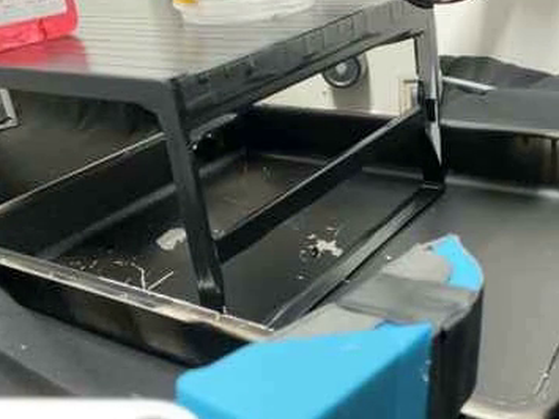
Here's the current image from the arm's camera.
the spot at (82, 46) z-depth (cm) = 38.8
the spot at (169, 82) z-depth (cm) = 29.4
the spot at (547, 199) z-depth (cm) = 47.7
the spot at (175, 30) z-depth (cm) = 39.8
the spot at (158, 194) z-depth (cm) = 57.2
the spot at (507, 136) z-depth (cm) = 48.8
